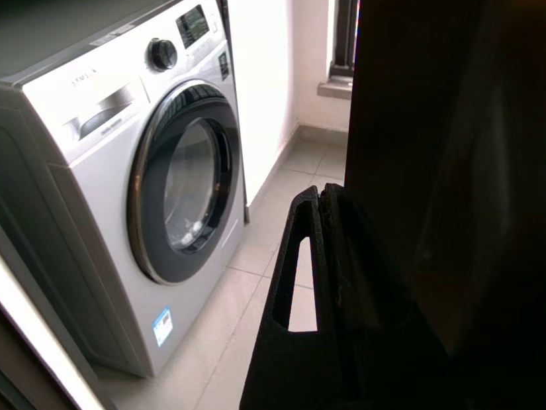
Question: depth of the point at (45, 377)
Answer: 0.729 meters, roughly.

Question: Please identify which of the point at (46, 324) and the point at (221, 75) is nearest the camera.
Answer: Should be the point at (46, 324).

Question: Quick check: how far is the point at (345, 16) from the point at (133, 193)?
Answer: The distance is about 1.281 meters.

